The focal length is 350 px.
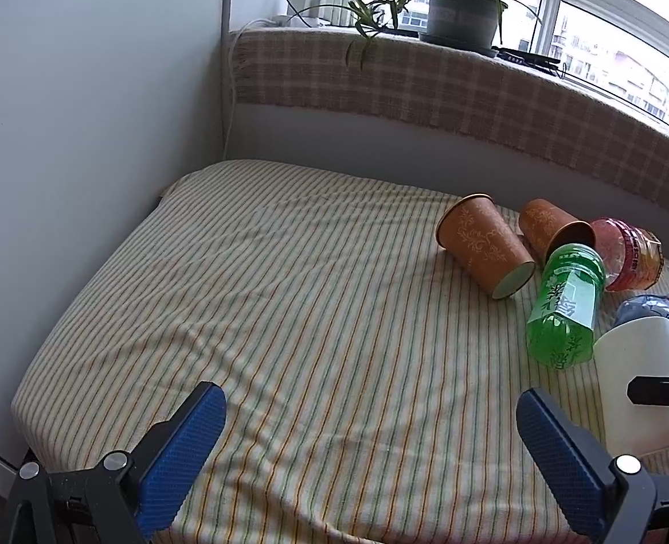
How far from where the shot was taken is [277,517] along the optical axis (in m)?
0.160

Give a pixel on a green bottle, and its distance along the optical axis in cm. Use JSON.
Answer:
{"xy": [564, 307], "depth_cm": 22.1}

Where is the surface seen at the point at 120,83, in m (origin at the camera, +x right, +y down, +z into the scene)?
(-0.265, -0.229, 0.326)

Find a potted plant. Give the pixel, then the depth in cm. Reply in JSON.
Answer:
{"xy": [461, 11], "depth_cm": 44.7}

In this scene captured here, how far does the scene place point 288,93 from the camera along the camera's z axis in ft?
1.721

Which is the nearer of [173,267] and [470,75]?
[173,267]

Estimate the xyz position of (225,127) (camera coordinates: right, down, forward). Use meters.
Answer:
(-0.202, -0.263, 0.585)

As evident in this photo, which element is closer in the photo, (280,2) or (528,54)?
(280,2)

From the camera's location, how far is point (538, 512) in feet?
0.501

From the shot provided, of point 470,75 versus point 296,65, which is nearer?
point 470,75

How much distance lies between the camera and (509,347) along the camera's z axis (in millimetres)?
261

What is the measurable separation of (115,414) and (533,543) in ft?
0.935

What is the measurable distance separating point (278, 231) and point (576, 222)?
31.2cm

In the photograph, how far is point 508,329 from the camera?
0.909 feet

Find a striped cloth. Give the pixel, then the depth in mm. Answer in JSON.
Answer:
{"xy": [309, 338], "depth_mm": 259}

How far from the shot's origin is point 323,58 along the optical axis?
47.8 centimetres

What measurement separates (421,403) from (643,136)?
0.573 metres

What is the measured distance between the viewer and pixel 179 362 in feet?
0.762

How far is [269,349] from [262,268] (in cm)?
8.9

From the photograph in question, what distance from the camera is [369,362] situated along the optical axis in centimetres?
24.7
